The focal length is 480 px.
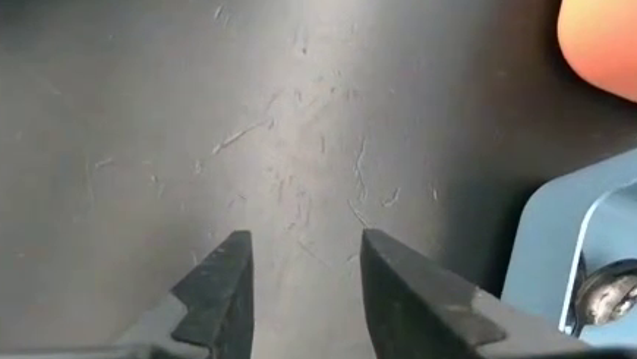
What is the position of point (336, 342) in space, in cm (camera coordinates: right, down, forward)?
(1.0, 10.3, 30.4)

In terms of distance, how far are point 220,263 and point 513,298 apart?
27.4cm

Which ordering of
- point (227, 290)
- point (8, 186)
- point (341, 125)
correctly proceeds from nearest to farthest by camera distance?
point (227, 290) < point (8, 186) < point (341, 125)

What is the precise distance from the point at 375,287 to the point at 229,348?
3.8 cm

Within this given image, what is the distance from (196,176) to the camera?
29.4cm

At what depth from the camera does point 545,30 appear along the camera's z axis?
38.0 centimetres

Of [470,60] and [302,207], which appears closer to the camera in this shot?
[302,207]

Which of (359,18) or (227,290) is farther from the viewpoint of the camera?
(359,18)

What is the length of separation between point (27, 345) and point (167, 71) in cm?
18.6

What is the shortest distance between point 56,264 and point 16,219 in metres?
0.036

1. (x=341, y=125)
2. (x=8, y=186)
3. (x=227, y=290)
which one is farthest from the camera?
(x=341, y=125)

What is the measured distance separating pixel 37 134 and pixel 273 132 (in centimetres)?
14.7

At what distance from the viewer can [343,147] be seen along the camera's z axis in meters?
0.323

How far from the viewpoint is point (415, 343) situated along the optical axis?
3.15 inches

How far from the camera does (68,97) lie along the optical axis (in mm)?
278

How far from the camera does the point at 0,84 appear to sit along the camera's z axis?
0.269m

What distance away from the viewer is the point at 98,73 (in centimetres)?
28.6

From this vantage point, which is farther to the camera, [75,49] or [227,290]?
[75,49]

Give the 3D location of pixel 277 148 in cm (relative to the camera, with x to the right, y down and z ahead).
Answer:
(-2.8, -2.0, 31.0)

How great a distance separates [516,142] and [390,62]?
108 millimetres

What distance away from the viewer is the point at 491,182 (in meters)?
0.349

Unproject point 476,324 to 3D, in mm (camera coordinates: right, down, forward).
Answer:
(21, 20, 69)

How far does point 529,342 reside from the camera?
6.5cm
